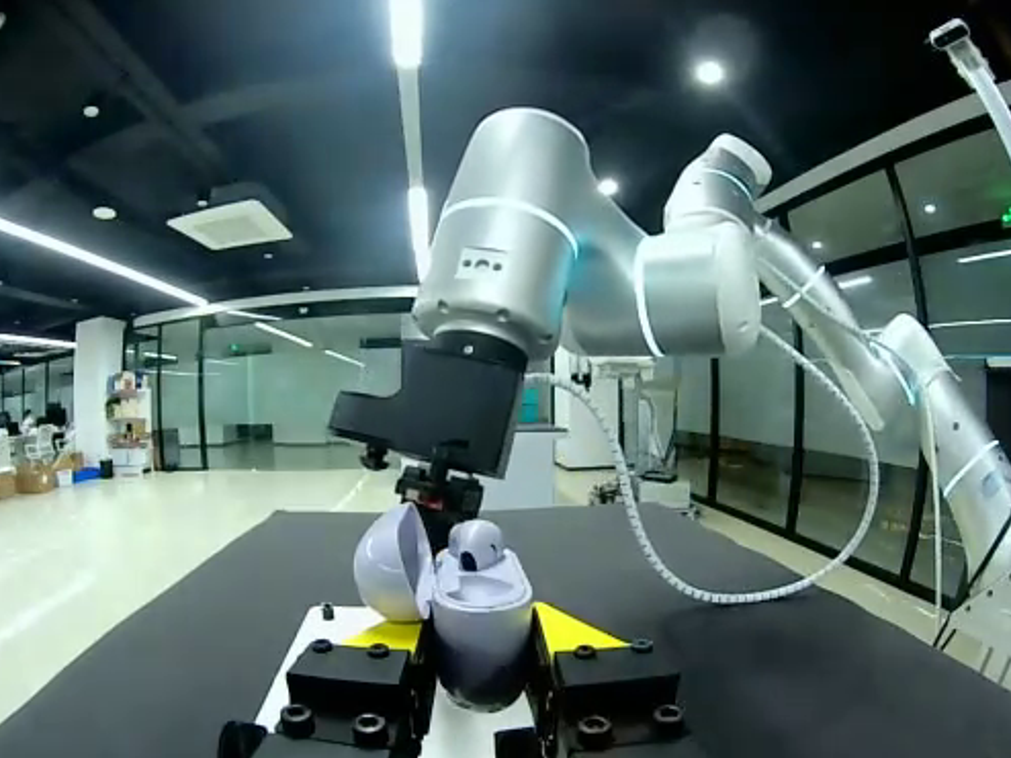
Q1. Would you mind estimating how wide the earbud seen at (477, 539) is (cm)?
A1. about 1.6 cm

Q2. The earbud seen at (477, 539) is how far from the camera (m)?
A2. about 0.124 m

